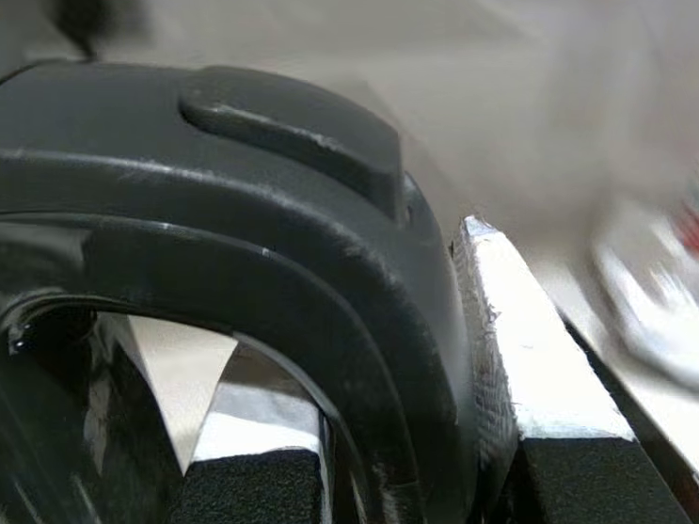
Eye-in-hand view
Input: Which one is closer to the lens, pixel (242, 488) or pixel (456, 41), in this image?
Output: Pixel (242, 488).
Input: Tell me how far into the scene pixel (589, 214) sits, measured from the camera.
Output: 62.4cm.
Input: Need the closer of pixel (21, 7) and pixel (525, 33) to the camera.
Output: Pixel (21, 7).
Input: What is the depth value of pixel (462, 6)?
Output: 44.4cm.
Input: What's the camera's distance to pixel (457, 103)?
Output: 49.3cm.
Input: Compute the norm of the vector from pixel (456, 41) to pixel (242, 488).
Output: 44.1cm.
